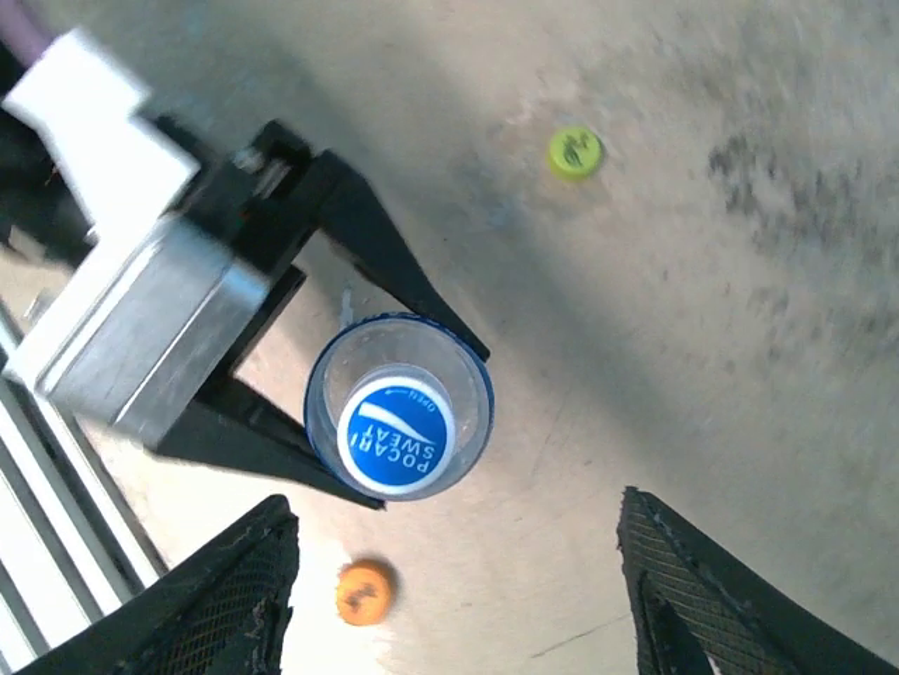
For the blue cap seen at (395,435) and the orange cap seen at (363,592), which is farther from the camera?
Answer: The orange cap is the more distant one.
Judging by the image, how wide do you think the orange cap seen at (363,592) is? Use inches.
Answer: Something like 1.2in.
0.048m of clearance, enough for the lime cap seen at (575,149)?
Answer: yes
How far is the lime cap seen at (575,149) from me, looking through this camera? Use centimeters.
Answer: The depth is 31.4cm.
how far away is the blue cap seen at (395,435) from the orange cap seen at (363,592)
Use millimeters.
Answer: About 175mm, straight-line.
